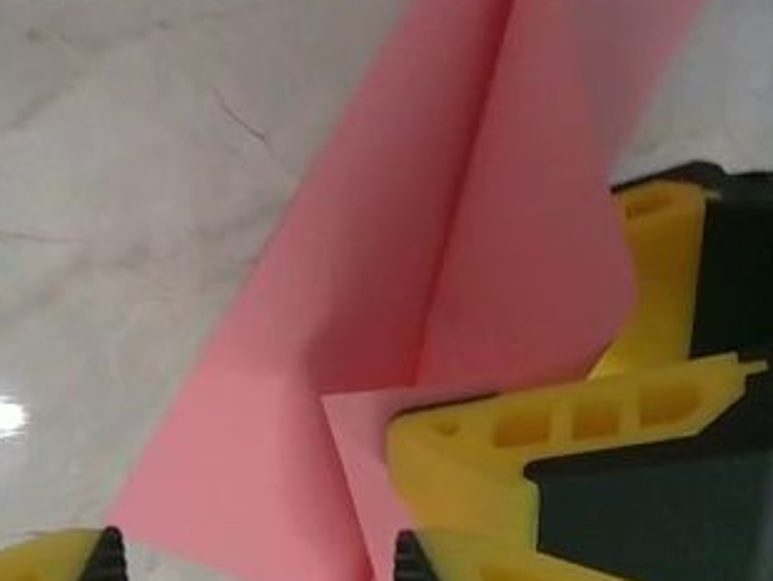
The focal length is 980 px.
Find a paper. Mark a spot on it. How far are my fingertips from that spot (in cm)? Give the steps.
Where the fingertips would meet: pixel (258, 578), depth ≈ 9.3 cm
Paper: pixel (445, 255), depth ≈ 21.6 cm
Forward = object depth − fingertip depth = 21.6 − 9.3 = 12.3 cm
Right of the fingertips ≈ 4.2 cm
Down from the fingertips ≈ -2.5 cm
Distance = √(forward² + right² + down²) = √(12.3² + 4.2² + (-2.5)²) = 13.2 cm
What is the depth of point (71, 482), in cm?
16.2
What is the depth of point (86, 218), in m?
0.150
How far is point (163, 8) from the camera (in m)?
0.150
